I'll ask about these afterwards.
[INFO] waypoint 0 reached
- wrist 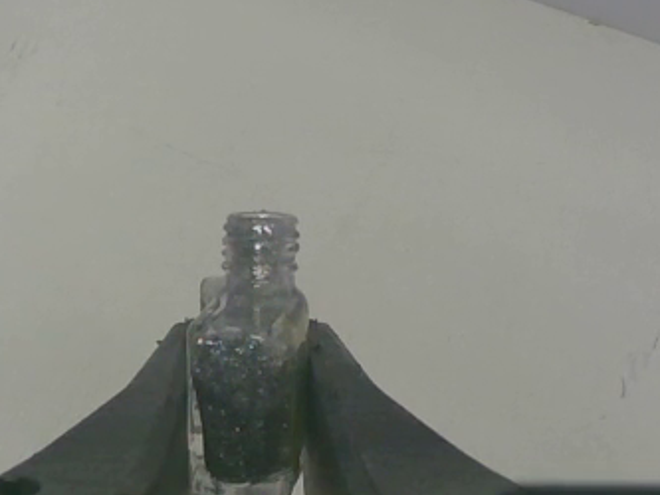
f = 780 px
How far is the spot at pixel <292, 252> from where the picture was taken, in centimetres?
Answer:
Roughly 12.9 cm.
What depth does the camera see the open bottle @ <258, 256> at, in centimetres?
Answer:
Roughly 12.4 cm from the viewpoint.
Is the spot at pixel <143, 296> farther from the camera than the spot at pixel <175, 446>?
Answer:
Yes
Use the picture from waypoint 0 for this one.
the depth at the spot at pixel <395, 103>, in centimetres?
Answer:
Maybe 62.2 cm.
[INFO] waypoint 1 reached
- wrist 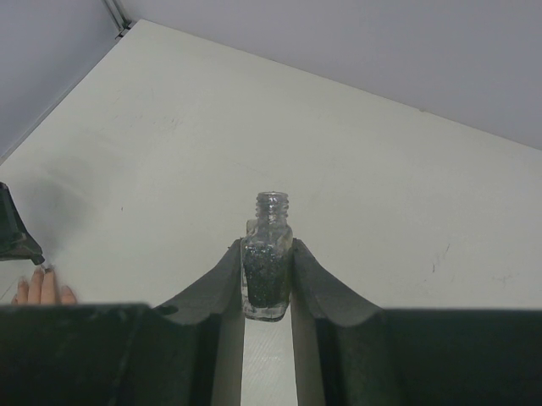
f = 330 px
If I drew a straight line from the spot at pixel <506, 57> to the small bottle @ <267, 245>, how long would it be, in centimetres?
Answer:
It's about 56.1 cm.
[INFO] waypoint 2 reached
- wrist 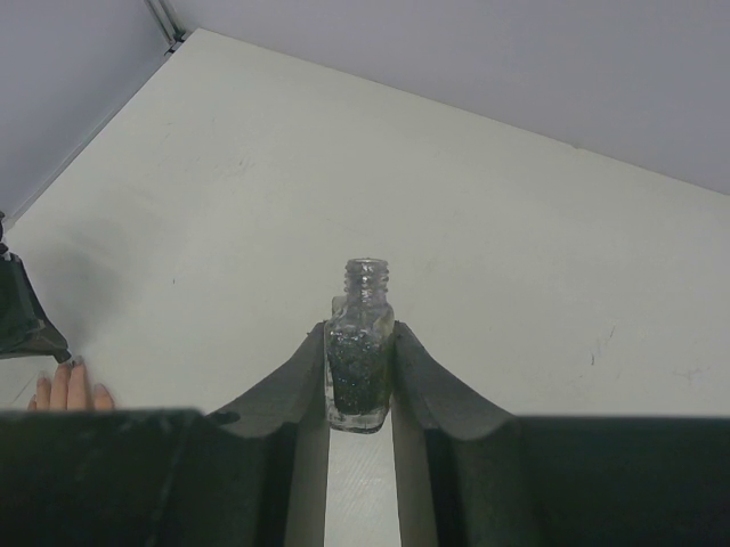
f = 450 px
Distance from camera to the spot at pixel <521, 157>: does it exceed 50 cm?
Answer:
Yes
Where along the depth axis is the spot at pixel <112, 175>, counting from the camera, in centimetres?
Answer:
Roughly 67.9 cm.
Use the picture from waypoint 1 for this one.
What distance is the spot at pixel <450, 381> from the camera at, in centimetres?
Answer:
Maybe 3.0 cm.
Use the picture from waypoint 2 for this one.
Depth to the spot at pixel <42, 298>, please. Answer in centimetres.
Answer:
Close to 59.8 cm.
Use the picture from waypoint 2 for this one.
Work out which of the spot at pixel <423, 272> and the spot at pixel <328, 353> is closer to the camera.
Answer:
Closer: the spot at pixel <328, 353>
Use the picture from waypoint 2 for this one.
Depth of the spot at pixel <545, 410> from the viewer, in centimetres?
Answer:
Looks like 49.1 cm.
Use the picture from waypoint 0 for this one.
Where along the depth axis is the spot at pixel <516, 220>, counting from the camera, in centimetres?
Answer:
58.1 cm from the camera.
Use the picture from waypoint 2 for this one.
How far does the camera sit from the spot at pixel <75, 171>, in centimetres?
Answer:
About 69.1 cm.
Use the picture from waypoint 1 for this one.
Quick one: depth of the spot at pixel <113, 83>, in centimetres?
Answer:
It's roughly 71.7 cm from the lens.
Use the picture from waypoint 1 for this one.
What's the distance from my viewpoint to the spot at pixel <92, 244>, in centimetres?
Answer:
About 55.9 cm from the camera.
